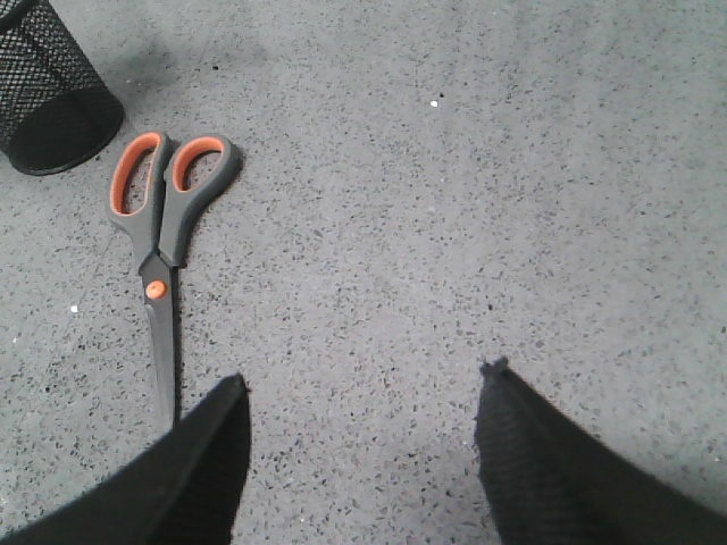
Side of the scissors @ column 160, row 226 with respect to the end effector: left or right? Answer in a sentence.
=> From the hand's current position, the scissors @ column 160, row 226 is to the left.
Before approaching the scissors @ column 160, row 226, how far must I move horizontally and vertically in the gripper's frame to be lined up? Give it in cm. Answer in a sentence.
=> To line the gripper up with the scissors @ column 160, row 226 in its own frame, it should move 11.5 centimeters left and 2.2 centimeters down.
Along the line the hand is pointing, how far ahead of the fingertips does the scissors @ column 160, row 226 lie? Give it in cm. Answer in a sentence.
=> The approach-axis offset between the TCP and the scissors @ column 160, row 226 is 20.5 centimeters.
